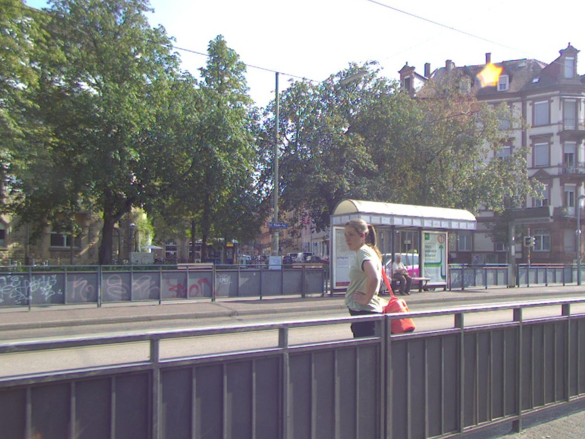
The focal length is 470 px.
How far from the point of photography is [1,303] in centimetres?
1009

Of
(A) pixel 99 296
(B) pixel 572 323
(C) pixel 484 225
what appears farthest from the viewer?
(C) pixel 484 225

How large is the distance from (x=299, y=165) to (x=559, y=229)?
1111 inches

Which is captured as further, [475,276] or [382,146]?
[382,146]

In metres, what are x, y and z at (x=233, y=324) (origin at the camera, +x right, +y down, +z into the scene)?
(-1.19, 2.02, 9.45)

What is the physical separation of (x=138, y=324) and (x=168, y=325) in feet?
2.00

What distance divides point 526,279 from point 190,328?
54.4 feet

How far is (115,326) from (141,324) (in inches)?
19.3

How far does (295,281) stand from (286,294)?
469mm

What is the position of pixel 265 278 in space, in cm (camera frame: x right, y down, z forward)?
(-77, 163, 1346)

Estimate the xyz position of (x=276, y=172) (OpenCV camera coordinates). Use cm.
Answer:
(-97, -266, 2815)

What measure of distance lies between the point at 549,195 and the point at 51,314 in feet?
141

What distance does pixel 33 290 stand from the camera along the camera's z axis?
34.1ft

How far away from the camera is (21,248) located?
114ft

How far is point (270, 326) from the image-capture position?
923cm

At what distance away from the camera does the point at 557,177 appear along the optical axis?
136 feet

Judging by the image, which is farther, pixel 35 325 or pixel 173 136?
pixel 173 136

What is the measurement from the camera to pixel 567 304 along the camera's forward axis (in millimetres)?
13616

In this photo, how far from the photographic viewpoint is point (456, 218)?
626 inches

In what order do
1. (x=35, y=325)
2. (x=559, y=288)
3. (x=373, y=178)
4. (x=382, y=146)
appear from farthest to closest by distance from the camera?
(x=382, y=146) → (x=373, y=178) → (x=559, y=288) → (x=35, y=325)

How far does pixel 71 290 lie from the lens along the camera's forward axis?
10.8 meters

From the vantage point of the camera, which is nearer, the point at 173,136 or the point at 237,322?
the point at 237,322

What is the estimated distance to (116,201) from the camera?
25079 millimetres
